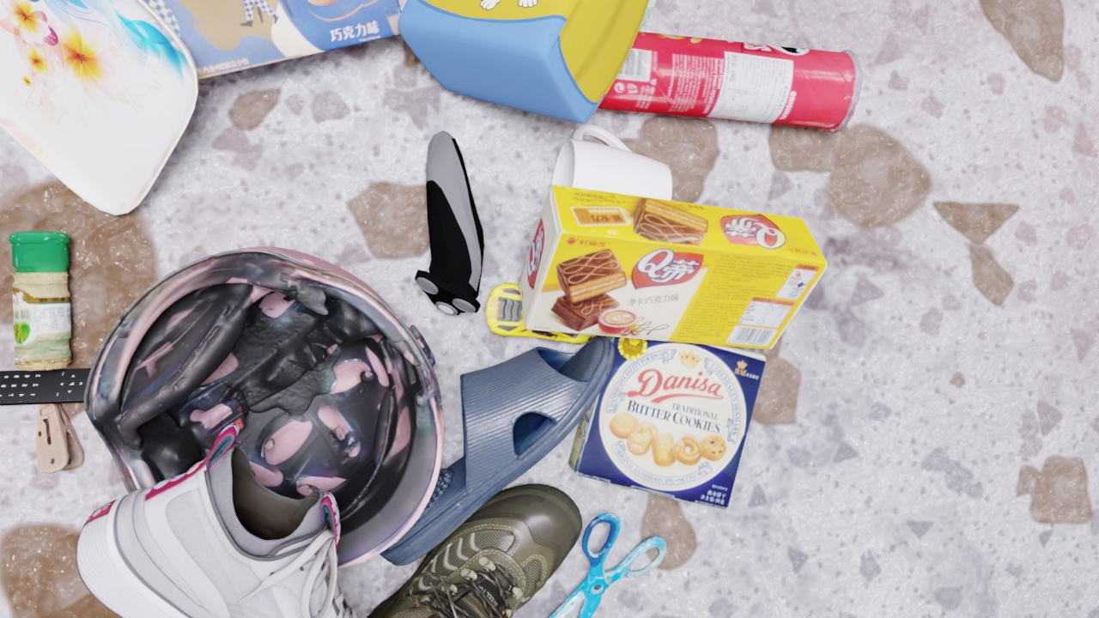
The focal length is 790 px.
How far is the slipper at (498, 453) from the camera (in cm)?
65.7
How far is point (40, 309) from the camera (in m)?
0.616
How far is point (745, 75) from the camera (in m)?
0.658
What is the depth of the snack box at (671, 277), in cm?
65.6
